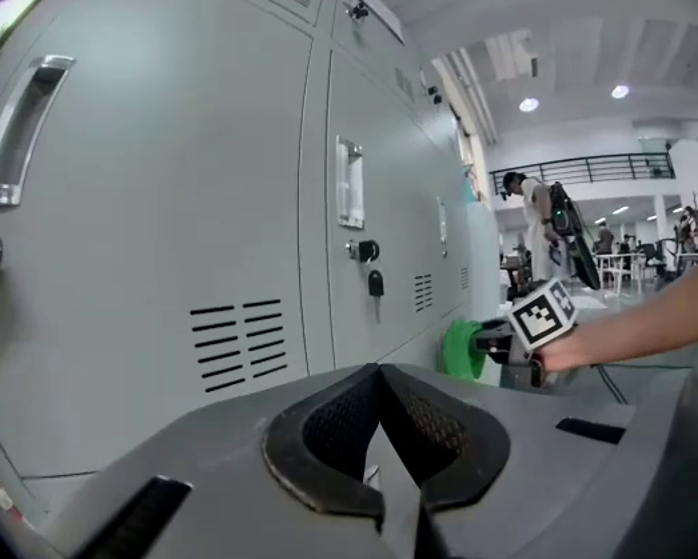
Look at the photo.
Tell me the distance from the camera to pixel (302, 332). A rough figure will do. about 17 cm
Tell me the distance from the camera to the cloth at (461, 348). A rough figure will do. about 31 cm
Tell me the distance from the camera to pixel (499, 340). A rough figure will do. about 25 cm
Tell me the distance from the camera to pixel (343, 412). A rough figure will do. about 8 cm
